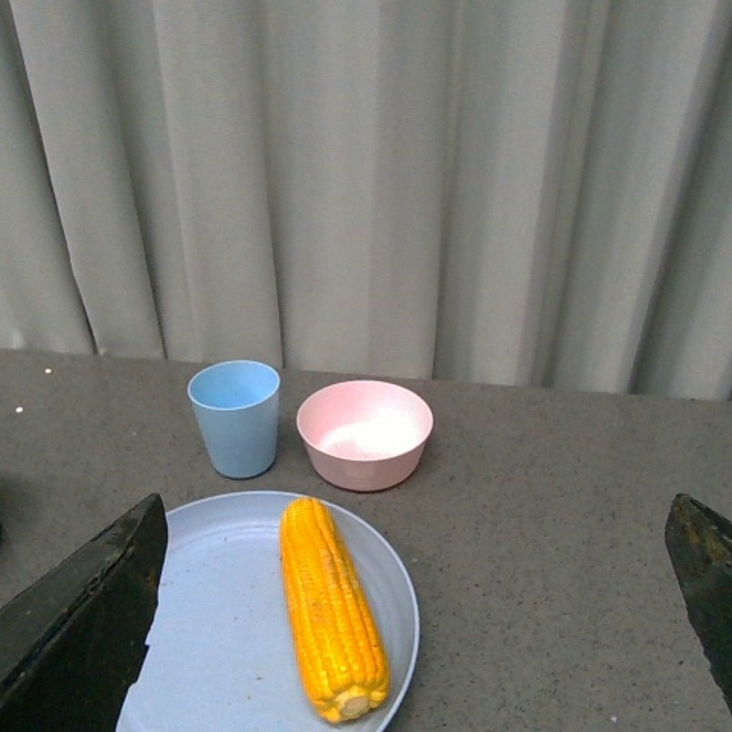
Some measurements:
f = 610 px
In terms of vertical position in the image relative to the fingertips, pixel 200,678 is further down.
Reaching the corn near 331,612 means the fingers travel 0.9 inches to the left, 9.1 inches down and 6.4 inches forward.
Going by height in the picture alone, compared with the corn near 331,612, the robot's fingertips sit higher.
